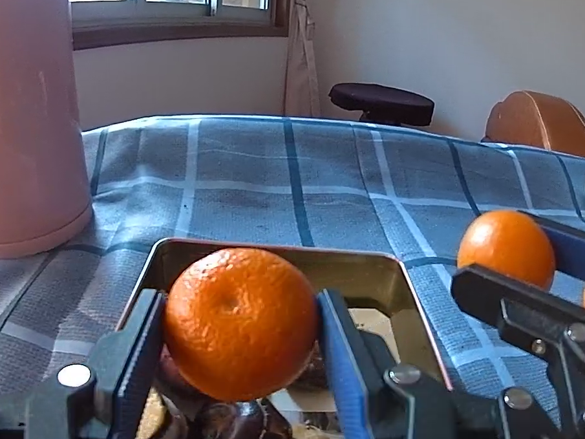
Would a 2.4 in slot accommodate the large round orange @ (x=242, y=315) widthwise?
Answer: Yes.
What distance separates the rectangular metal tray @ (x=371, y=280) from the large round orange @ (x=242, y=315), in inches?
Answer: 6.3 in.
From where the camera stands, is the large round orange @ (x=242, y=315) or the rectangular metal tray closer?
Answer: The large round orange.
